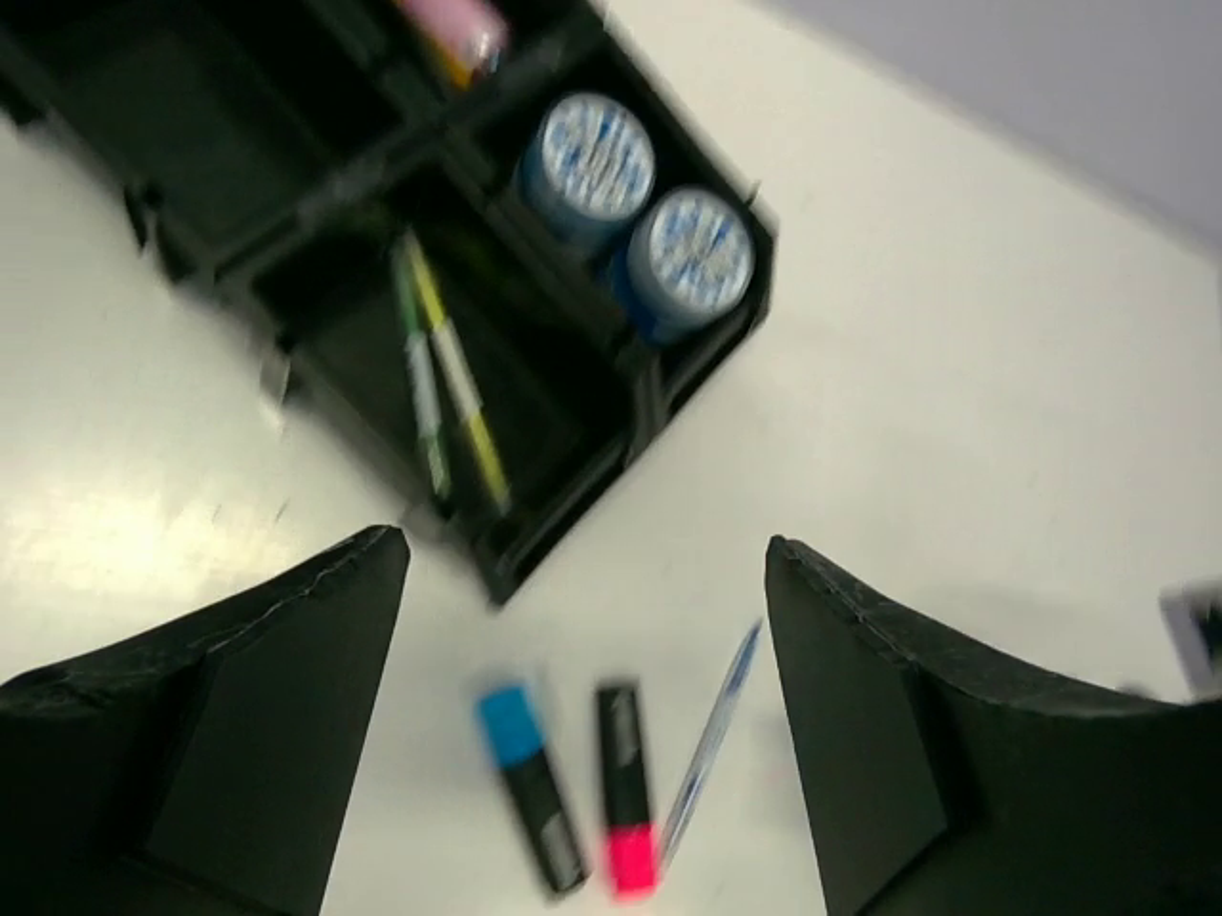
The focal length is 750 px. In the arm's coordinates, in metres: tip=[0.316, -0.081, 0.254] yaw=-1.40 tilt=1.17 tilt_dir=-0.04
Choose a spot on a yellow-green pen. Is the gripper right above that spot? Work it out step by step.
Yellow-green pen: at (461, 380)
Going straight down, the gripper lands at: (375, 602)
Offset right in the image: about 0.032 m
Offset up in the image: about 0.112 m
Image right, in the arm's axes = (cos(yaw), sin(yaw)) = (cos(-1.40), sin(-1.40)) = (0.170, -0.985)
Image up, in the arm's axes = (-sin(yaw), cos(yaw)) = (0.985, 0.170)
Move = offset right * image right + offset up * image up = 0.032 * (0.170, -0.985) + 0.112 * (0.985, 0.170) = (0.116, -0.012) m
Goal = tip + move = (0.316, -0.081) + (0.116, -0.012) = (0.432, -0.093) m
Distance to move = sqrt(0.116^2 + (-0.012)^2) = 0.117 m
Lined up (within 0.02 m)? 0.117 >= 0.02, so no
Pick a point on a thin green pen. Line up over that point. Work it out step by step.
Thin green pen: at (426, 401)
Going straight down, the gripper lands at: (375, 602)
Offset right in the image: about 0.015 m
Offset up in the image: about 0.100 m
Image right, in the arm's axes = (cos(yaw), sin(yaw)) = (cos(-1.40), sin(-1.40)) = (0.170, -0.985)
Image up, in the arm's axes = (-sin(yaw), cos(yaw)) = (0.985, 0.170)
Move = offset right * image right + offset up * image up = 0.015 * (0.170, -0.985) + 0.100 * (0.985, 0.170) = (0.101, 0.002) m
Goal = tip + move = (0.316, -0.081) + (0.101, 0.002) = (0.417, -0.079) m
Distance to move = sqrt(0.101^2 + 0.002^2) = 0.101 m
Lined up before the move (within 0.02 m)? 0.101 >= 0.02, so no
